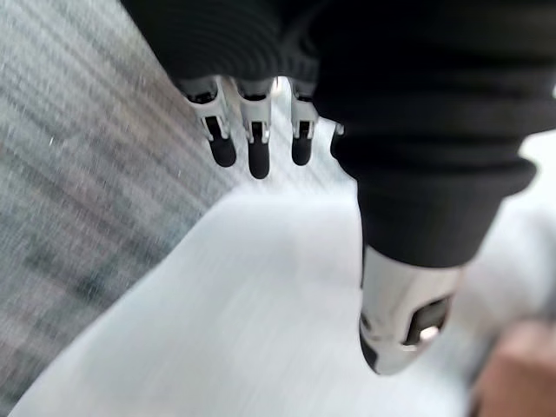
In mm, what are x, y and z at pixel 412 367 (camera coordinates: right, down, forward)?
(94, 115, 197)

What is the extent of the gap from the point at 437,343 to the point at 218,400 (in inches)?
6.51

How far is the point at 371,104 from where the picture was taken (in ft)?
0.173

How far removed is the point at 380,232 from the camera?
6.5 centimetres

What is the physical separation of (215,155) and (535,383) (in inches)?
10.16

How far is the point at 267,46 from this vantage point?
6.1 cm

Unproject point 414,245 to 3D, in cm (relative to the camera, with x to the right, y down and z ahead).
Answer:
(2.9, 0.7, 6.0)

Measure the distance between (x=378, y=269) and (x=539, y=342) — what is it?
20.5 centimetres

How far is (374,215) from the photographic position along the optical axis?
0.211ft

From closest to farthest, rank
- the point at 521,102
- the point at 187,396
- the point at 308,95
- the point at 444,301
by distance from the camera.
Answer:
the point at 521,102 → the point at 444,301 → the point at 308,95 → the point at 187,396

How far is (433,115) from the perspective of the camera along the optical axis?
4.8 centimetres

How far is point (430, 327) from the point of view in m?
0.073

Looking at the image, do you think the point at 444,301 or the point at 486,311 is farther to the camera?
the point at 486,311

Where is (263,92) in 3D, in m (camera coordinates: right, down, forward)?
(-0.012, -0.065, 0.138)

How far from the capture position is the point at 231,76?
77mm

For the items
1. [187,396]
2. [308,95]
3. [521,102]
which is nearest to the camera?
[521,102]

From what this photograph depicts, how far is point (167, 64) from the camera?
0.078m

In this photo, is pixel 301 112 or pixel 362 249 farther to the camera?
pixel 301 112

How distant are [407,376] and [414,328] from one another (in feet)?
0.506

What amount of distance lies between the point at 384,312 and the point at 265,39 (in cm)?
7.7

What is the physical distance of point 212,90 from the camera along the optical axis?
0.122 metres

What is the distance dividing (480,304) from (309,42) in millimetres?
249

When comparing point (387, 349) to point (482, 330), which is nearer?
point (387, 349)
